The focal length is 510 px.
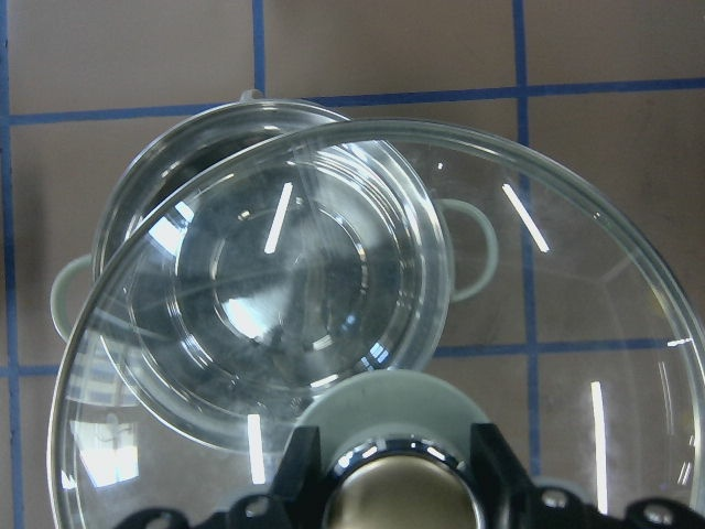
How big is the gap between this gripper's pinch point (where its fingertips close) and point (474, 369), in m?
0.316

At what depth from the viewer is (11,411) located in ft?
1.517

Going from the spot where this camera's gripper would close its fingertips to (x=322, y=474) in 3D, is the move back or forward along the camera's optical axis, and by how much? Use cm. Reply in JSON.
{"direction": "back", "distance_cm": 2.2}

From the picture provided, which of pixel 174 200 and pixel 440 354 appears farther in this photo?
pixel 440 354

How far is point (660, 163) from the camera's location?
0.456 metres

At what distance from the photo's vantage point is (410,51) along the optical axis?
460 mm

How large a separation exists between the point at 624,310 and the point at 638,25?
0.842 feet

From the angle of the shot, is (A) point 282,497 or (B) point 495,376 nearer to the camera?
(A) point 282,497

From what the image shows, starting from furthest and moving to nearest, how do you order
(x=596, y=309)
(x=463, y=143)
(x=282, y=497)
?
(x=596, y=309) → (x=463, y=143) → (x=282, y=497)

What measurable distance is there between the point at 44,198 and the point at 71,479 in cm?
35.1

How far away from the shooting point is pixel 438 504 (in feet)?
0.409

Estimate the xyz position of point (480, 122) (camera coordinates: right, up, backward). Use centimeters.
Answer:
(10.9, 12.4, -45.8)

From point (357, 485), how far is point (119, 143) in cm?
43.4

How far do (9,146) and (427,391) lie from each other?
48.7 cm

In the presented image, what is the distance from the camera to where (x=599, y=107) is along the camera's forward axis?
0.457 m

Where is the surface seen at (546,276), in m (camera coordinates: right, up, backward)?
(0.164, -0.013, -0.445)

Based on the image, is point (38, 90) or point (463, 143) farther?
point (38, 90)

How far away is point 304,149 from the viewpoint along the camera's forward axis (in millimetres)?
207

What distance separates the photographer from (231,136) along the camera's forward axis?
33.3 cm

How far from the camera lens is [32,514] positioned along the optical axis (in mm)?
461

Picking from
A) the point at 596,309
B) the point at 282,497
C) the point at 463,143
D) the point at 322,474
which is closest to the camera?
the point at 282,497

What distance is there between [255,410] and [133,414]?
6.2 centimetres

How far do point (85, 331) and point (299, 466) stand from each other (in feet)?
0.389

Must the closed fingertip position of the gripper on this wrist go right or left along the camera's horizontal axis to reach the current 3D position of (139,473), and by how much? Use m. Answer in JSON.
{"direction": "left", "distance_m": 0.106}

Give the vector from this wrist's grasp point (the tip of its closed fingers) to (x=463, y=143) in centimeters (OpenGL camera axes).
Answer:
(3.0, 10.6, -3.8)

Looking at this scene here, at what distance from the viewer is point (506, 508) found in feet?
0.393

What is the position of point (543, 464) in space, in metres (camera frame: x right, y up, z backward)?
(0.167, -0.184, -0.459)
